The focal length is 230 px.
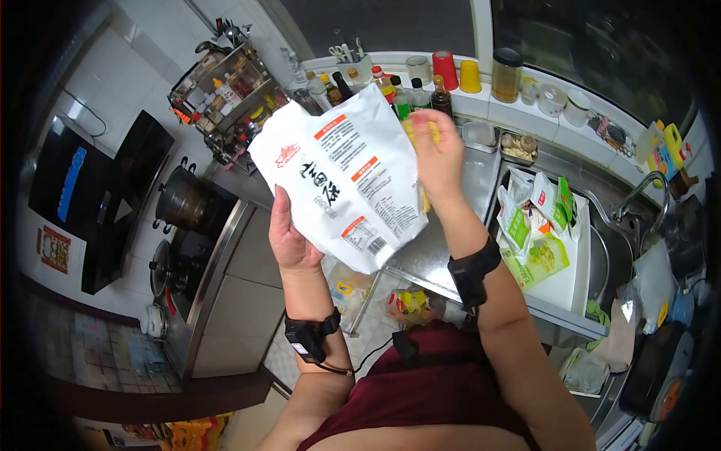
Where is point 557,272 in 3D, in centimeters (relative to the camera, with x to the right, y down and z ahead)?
(50.4, 10.9, 45.9)

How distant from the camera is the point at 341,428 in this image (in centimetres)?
17.9

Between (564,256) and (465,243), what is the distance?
17.94 inches

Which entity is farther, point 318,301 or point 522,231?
point 522,231

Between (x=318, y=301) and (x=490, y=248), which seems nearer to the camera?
(x=490, y=248)

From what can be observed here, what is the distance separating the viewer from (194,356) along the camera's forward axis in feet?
2.989

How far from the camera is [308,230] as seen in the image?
27.2cm

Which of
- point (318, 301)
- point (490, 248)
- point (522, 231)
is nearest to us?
point (490, 248)

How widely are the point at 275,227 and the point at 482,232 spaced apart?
0.255 meters

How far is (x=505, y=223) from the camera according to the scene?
19.61 inches

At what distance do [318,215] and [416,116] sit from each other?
0.171 m

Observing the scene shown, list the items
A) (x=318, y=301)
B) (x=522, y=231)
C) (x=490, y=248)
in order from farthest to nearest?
1. (x=522, y=231)
2. (x=318, y=301)
3. (x=490, y=248)

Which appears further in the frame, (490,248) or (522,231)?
(522,231)

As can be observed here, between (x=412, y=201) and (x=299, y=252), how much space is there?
16.1 cm

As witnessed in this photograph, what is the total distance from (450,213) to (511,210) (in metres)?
0.361

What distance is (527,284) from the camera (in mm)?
479

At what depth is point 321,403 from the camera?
234mm

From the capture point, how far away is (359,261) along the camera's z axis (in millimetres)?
313

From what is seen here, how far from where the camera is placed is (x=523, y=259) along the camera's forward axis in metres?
0.513

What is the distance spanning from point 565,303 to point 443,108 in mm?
648

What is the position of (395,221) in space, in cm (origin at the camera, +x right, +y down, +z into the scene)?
(3.7, -1.3, 31.9)

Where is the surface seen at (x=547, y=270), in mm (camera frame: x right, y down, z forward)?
(474, 103, 473)

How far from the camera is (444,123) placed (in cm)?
25.3
